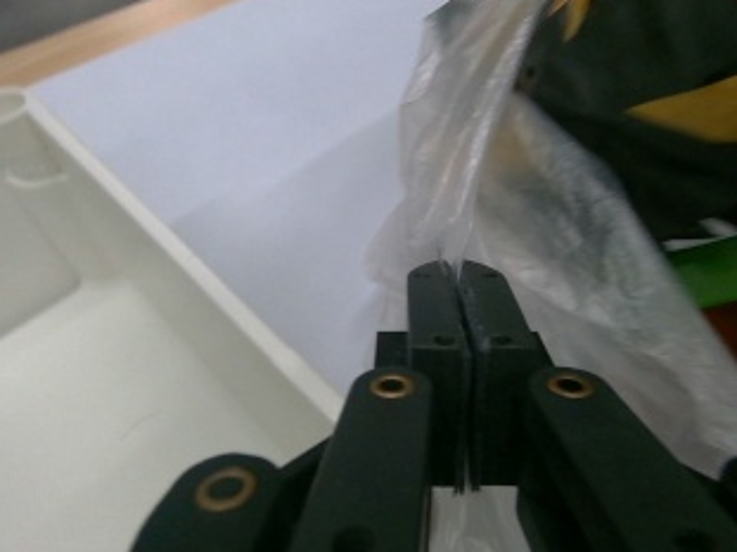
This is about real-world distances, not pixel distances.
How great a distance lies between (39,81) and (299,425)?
351mm

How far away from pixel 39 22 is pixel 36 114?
5.893 ft

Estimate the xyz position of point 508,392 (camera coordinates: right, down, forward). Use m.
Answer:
(0.022, 0.018, 0.078)

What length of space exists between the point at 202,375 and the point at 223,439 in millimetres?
27

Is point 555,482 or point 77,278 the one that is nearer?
point 555,482

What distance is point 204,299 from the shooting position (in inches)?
4.97

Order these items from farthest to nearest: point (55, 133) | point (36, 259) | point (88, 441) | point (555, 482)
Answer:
point (36, 259), point (88, 441), point (55, 133), point (555, 482)

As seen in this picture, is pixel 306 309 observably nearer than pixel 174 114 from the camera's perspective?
Yes

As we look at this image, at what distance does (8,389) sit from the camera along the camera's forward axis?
0.196 m

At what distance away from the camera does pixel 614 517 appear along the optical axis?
48 millimetres

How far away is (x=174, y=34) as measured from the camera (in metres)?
0.349

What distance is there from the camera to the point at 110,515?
0.166 metres

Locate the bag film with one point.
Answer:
(489, 133)

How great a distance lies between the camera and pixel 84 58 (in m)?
0.366

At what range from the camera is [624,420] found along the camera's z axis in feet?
0.203

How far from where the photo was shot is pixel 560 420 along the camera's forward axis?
2.47 inches

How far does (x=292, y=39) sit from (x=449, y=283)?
0.283 metres

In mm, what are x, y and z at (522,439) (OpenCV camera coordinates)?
(23, 25, 76)
